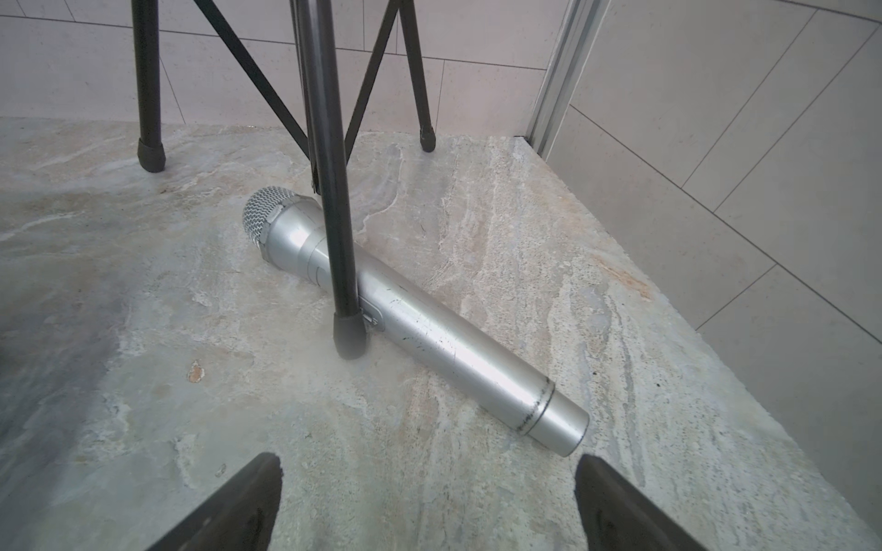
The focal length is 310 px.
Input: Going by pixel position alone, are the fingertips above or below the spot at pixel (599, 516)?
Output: The fingertips appear above the spot at pixel (599, 516) in the frame.
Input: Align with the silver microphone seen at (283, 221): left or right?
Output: To reach the silver microphone seen at (283, 221), the hand has to go left.
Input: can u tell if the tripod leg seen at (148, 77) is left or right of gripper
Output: The lateral correction needed for the tripod leg seen at (148, 77) is to the left.
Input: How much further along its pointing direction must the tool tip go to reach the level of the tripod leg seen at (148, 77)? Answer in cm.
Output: Ignoring sideways offset, the tripod leg seen at (148, 77) is ahead of the fingertips along the gripper's axis by 20cm.
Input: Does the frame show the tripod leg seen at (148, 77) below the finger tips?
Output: No.
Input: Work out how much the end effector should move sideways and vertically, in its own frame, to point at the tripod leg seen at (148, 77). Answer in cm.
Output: To center the tripod leg seen at (148, 77) on the tool axis, the gripper moves 21cm to the left and 12cm up.
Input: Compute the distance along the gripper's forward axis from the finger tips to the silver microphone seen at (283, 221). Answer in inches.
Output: The approach-axis offset between the TCP and the silver microphone seen at (283, 221) is 5in.
